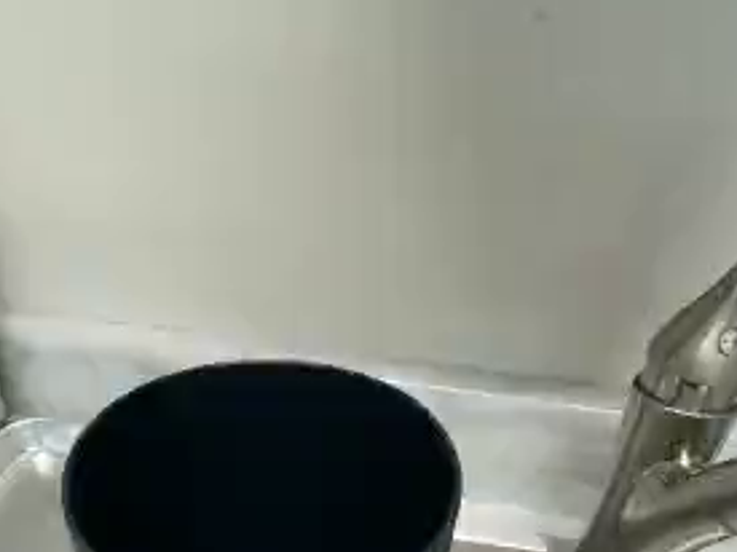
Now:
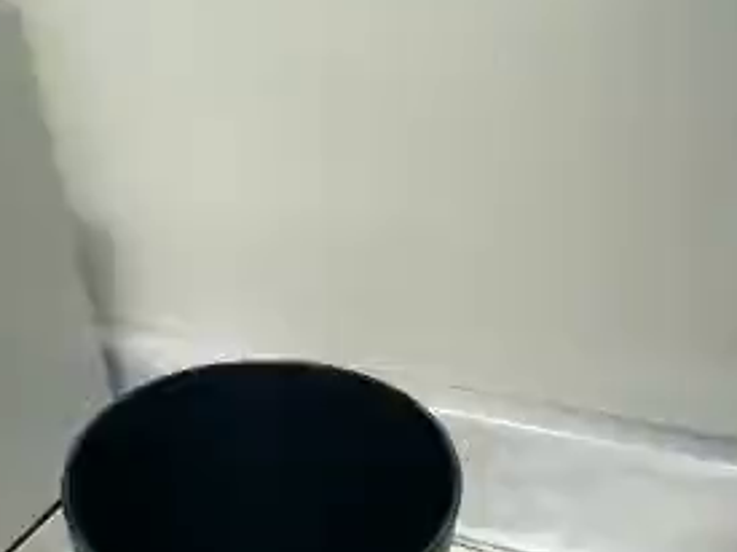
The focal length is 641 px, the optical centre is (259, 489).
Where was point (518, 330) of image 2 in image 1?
[343, 291]
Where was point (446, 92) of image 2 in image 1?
[251, 80]
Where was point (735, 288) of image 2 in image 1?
[507, 242]
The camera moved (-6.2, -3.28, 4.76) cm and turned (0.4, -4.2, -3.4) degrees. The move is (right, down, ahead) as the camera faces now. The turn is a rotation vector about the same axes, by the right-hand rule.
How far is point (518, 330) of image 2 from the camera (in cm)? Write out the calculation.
Match in image 1: (343, 291)
Lens distortion: small
Without the rotation = (343, 291) rotated by (-0.4, 4.2, 3.4) degrees = (403, 300)
Shift in x = 403 - 518 = -115 px
Pixels from centre = 403 - 259 = 144 px
Depth = (focal length · move right - pixels from centre · move ahead) / shift = (641 · (-6.2) - 144 · 4.76) / (-115) = (-3974.2 - 685.44) / (-115) = -4659.64 / (-115) = 40.5 cm
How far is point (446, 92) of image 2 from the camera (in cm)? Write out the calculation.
Match in image 1: (251, 80)
Lens distortion: small
Without the rotation = (251, 80) rotated by (-0.4, 4.2, 3.4) degrees = (322, 87)
Shift in x = 322 - 446 = -124 px
Pixels from centre = 322 - 259 = 63 px
Depth = (focal length · move right - pixels from centre · move ahead) / shift = (641 · (-6.2) - 63 · 4.76) / (-124) = (-3974.2 - 299.88) / (-124) = -4274.08 / (-124) = 34.5 cm
